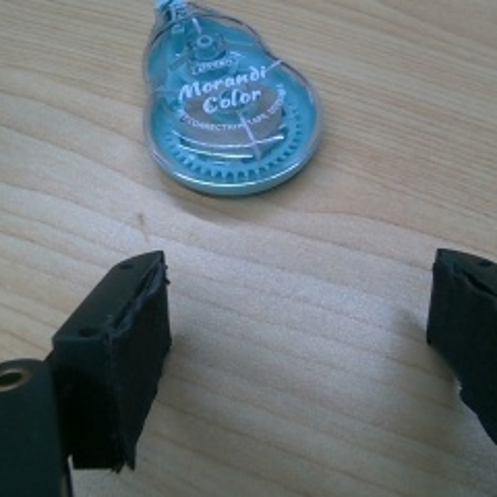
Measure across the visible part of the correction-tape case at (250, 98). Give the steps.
Actual size ≈ 5.1 cm
Edge pixels: (148, 98), (315, 98)
Apparent size = 315 - 148 = 167 px
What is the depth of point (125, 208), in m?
0.128
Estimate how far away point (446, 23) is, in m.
0.172
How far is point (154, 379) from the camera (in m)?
0.080
